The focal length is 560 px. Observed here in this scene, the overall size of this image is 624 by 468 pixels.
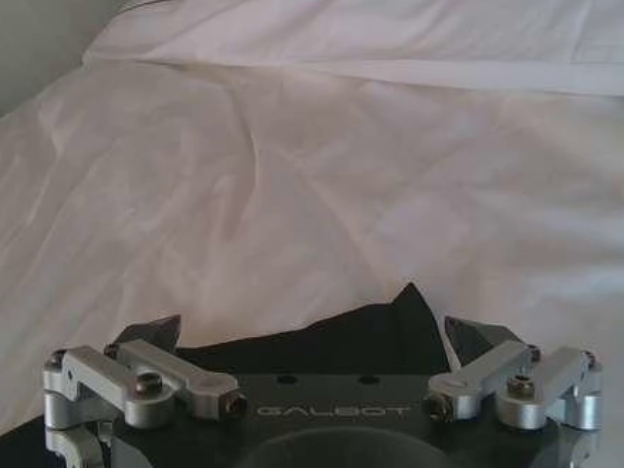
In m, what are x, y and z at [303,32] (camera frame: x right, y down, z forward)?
(-0.009, -0.224, 0.604)

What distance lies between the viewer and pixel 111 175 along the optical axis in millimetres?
650

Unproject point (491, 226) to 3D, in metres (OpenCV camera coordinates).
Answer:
(0.104, -0.005, 0.330)

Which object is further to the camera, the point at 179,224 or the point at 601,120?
the point at 179,224

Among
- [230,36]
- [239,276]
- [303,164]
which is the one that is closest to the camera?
[239,276]

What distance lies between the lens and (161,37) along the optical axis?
0.98 m

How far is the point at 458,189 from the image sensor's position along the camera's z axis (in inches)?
14.32

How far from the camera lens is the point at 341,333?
318mm

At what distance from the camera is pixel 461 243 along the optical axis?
12.99 inches

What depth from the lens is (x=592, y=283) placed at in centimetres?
27.7

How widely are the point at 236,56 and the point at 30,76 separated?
2.81m

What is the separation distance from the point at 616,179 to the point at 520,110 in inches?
4.12

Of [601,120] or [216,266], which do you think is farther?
[216,266]

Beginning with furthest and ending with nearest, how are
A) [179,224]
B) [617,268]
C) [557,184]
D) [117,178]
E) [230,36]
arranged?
[230,36] > [117,178] > [179,224] > [557,184] > [617,268]

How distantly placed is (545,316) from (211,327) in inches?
8.15

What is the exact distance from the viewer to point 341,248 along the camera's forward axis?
0.36 m

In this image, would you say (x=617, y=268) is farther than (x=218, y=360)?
No

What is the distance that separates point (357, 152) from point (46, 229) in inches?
15.22

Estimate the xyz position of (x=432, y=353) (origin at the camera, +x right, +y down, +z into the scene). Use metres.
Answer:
(0.060, 0.059, 0.286)

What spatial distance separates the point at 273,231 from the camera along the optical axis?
40.5 cm

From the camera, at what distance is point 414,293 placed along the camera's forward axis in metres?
0.31

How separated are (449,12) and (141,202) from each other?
1.140ft

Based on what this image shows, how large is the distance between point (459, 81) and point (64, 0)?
126.67 inches
